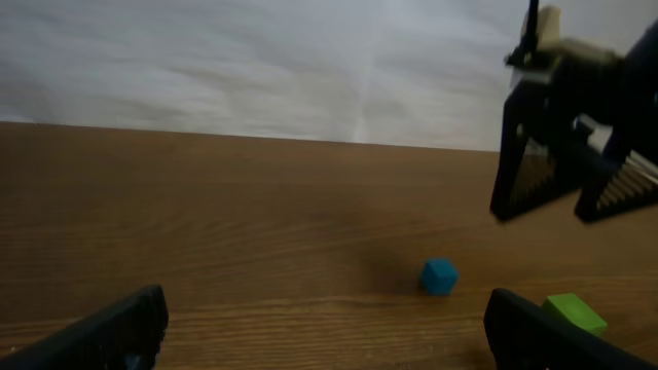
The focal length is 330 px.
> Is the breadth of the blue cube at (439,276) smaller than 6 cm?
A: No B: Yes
B: Yes
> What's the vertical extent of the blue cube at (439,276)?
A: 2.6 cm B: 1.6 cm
A: 2.6 cm
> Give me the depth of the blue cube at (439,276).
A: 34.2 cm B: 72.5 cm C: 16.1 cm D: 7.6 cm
A: 34.2 cm
